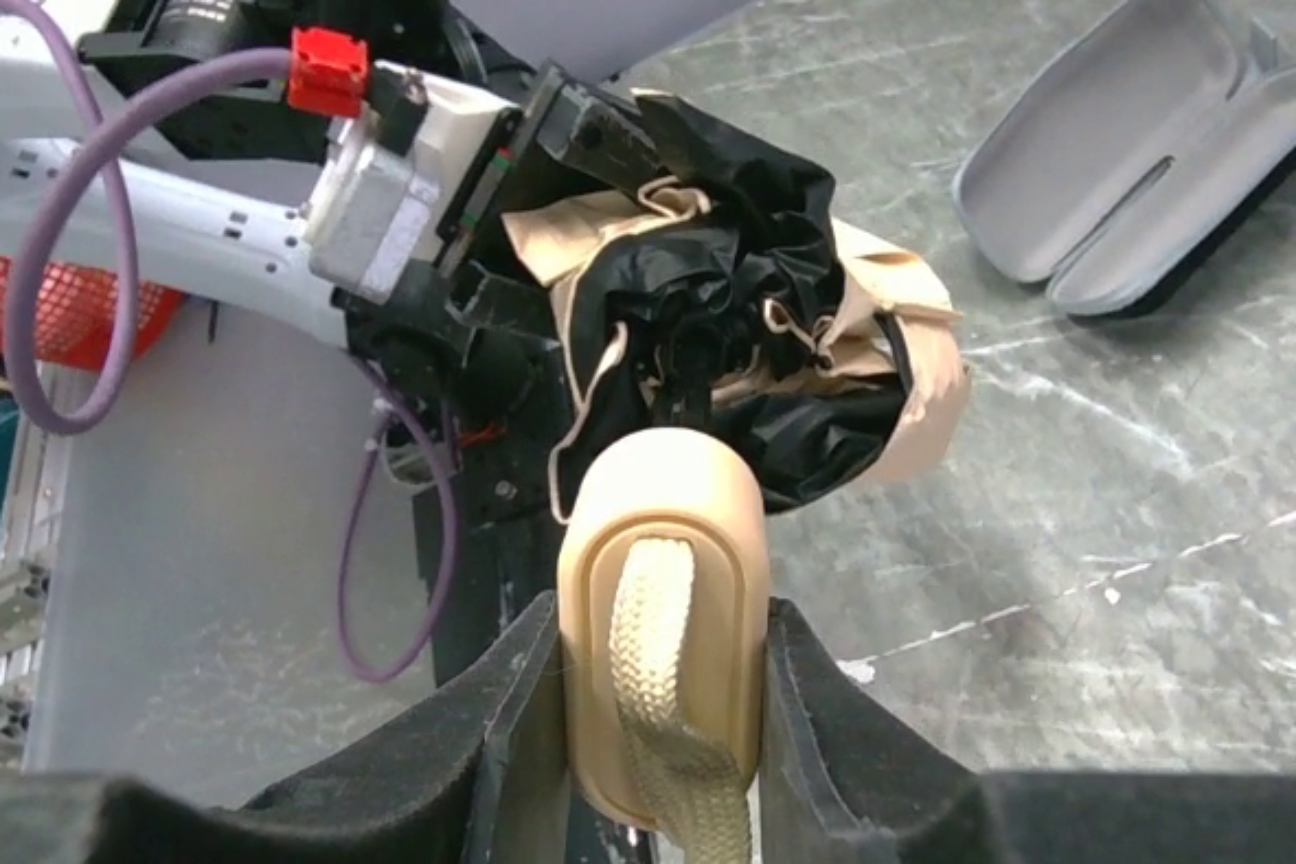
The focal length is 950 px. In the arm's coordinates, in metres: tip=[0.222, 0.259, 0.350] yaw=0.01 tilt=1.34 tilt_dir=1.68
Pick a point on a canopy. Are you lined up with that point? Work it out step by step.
Canopy: pixel (748, 347)
Spot straight below the gripper: (671, 615)
Error right in the picture ≈ -0.019 m (measured parallel to the ground, though from here the point appears right of the landing spot)
Error up in the picture ≈ 0.110 m
Picture right, in the arm's axes = (cos(yaw), sin(yaw)) = (cos(0.01), sin(0.01)) = (1.000, 0.010)
Picture up, in the arm's axes = (-sin(yaw), cos(yaw)) = (-0.010, 1.000)
Move = error right · picture right + error up · picture up = -0.019 · (1.000, 0.010) + 0.110 · (-0.010, 1.000) = (-0.020, 0.110) m
Target = tip + move = (0.222, 0.259) + (-0.020, 0.110) = (0.202, 0.369) m
Length of the move = √((-0.020)² + 0.110²) = 0.112 m
Lined up (within 0.02 m)? 0.112 ≥ 0.02, so no
